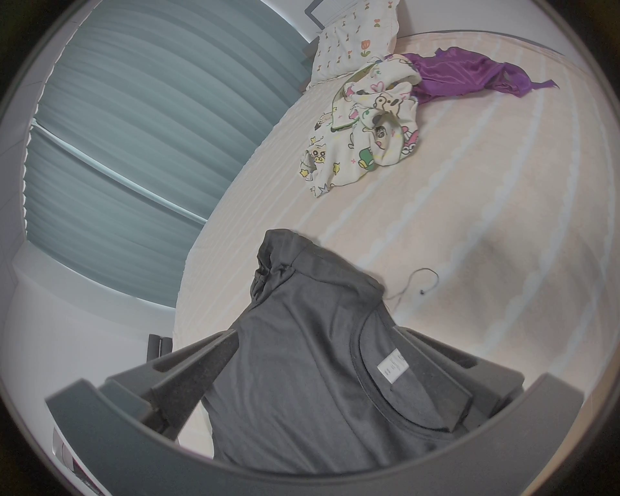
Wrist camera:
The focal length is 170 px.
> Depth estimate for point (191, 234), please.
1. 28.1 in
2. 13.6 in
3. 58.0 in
3
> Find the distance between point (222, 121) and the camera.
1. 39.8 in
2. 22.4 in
1
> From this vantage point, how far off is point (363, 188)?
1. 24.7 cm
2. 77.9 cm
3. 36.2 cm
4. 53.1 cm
1
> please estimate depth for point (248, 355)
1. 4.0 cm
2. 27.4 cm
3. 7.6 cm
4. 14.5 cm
2
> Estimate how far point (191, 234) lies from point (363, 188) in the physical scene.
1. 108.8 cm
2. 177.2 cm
2
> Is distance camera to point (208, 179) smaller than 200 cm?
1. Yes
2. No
1
